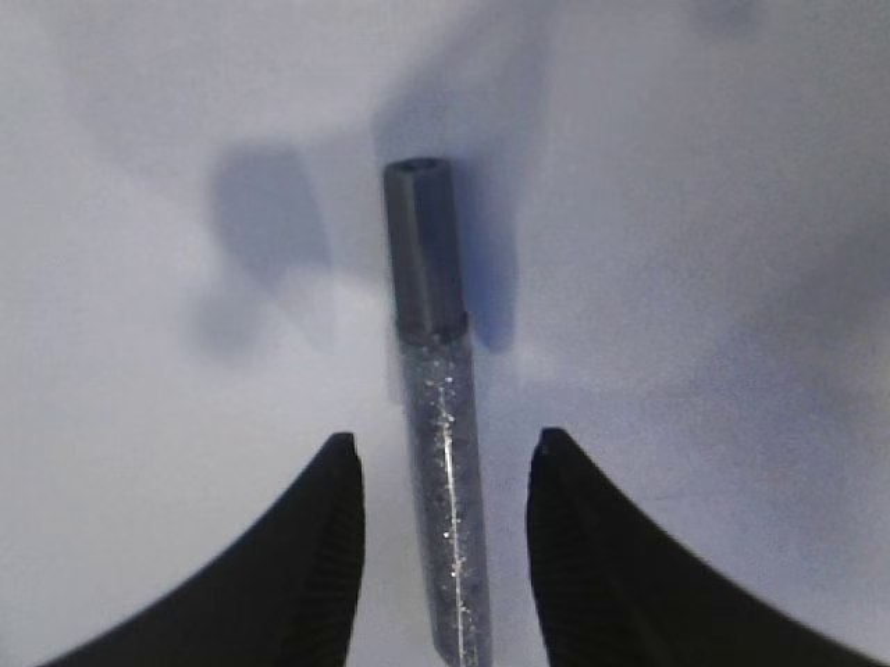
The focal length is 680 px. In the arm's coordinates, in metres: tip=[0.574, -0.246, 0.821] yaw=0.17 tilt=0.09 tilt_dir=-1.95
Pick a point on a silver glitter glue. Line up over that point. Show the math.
Silver glitter glue: pixel (433, 349)
Going straight down, the gripper lands at: (443, 404)
Error right in the picture ~ -0.002 m
Error up in the picture ~ 0.012 m
Picture right, in the arm's axes = (cos(yaw), sin(yaw)) = (cos(0.17), sin(0.17)) = (0.986, 0.169)
Picture up, in the arm's axes = (-sin(yaw), cos(yaw)) = (-0.169, 0.986)
Move = error right * picture right + error up * picture up = -0.002 * (0.986, 0.169) + 0.012 * (-0.169, 0.986) = (-0.004, 0.011) m
New position = tip + move = (0.574, -0.246) + (-0.004, 0.011) = (0.570, -0.235) m
Length of the move = sqrt((-0.004)**2 + 0.011**2) = 0.012 m
Lined up to begin with (within 0.02 m)? 0.012 < 0.02, so yes
